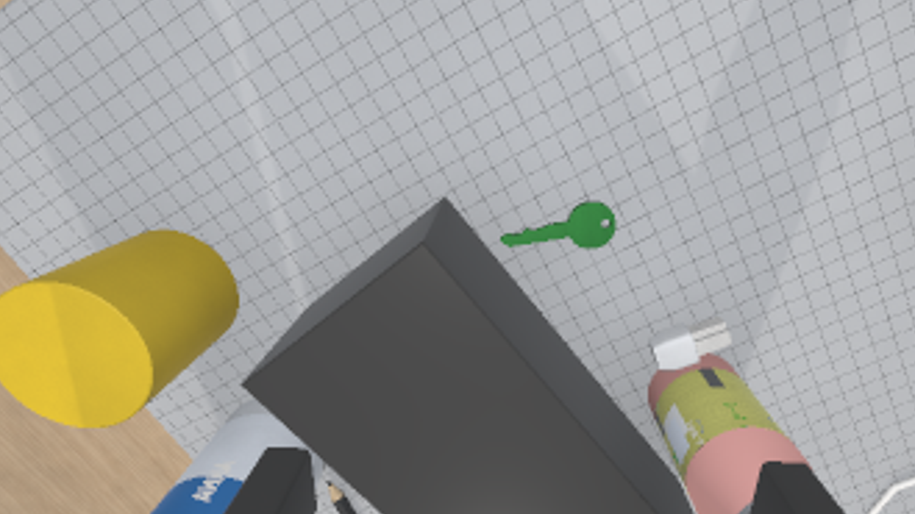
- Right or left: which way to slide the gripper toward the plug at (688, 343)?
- From the hand's current position, the plug at (688, 343) is to the right.
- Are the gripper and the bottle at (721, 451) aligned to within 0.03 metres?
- no
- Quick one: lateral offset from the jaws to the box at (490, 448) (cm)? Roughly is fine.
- Laterally, the box at (490, 448) lies away from the gripper tips by 1 centimetre left.
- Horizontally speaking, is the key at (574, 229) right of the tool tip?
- yes
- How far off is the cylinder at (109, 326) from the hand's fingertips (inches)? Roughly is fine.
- Measured from the fingertips, the cylinder at (109, 326) is 6 inches away.
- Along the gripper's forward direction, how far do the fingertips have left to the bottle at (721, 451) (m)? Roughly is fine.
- Ignoring sideways offset, the bottle at (721, 451) is ahead of the fingertips along the gripper's pointing direction by 0.06 metres.
